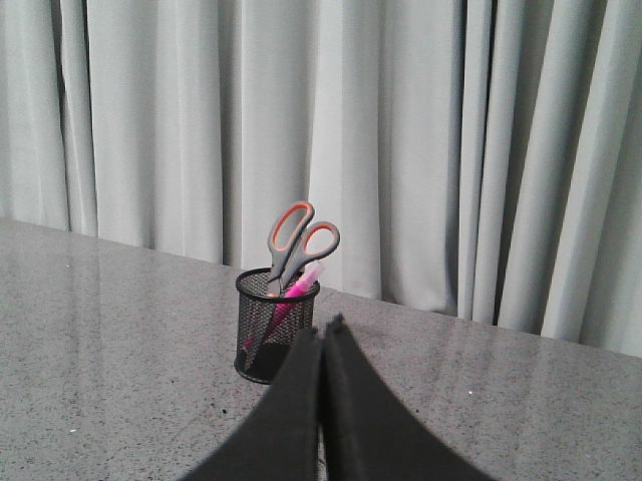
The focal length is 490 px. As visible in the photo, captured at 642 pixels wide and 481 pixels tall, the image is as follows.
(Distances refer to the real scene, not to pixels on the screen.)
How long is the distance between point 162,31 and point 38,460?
0.671 meters

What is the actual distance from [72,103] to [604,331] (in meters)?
0.923

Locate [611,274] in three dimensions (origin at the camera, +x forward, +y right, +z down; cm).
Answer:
(66.7, 38.5, 5.9)

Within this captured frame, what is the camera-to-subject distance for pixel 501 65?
0.652 m

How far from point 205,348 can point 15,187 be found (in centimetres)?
68.7

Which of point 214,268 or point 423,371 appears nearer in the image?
point 423,371

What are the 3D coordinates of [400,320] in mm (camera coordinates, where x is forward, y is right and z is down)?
(683, 106, 125)

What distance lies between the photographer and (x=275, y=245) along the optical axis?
1.840ft

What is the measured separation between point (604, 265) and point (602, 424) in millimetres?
256

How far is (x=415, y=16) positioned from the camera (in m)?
0.689

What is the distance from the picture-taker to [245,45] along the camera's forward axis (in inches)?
29.04

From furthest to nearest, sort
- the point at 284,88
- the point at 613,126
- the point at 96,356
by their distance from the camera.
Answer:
1. the point at 284,88
2. the point at 613,126
3. the point at 96,356

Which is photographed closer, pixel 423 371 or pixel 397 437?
pixel 397 437

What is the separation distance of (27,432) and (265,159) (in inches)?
19.10

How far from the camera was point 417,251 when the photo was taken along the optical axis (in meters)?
0.760

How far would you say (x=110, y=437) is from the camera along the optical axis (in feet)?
1.352

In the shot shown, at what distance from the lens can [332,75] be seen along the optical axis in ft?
2.314

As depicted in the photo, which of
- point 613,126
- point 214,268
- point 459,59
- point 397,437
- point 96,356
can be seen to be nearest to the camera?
point 397,437

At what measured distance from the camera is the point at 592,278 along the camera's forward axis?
683mm

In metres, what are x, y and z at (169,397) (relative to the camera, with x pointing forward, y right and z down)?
(0.471, -0.148, 0.159)

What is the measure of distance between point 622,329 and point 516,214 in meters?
0.205

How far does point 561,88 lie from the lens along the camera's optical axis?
639 millimetres

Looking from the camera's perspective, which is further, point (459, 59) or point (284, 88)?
point (284, 88)
